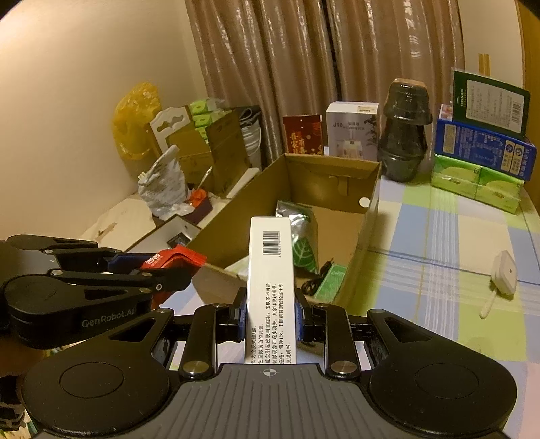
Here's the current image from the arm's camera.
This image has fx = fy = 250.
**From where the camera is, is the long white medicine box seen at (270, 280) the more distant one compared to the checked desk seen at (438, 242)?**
No

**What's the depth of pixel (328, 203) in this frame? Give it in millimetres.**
Estimated at 553 millimetres.

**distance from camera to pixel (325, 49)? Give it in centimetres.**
Pixel (325, 49) sits about 119.8 centimetres away.

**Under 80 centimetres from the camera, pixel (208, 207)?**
No

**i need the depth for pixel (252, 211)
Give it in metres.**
Approximately 0.467 metres.

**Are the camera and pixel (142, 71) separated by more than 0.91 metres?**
Yes

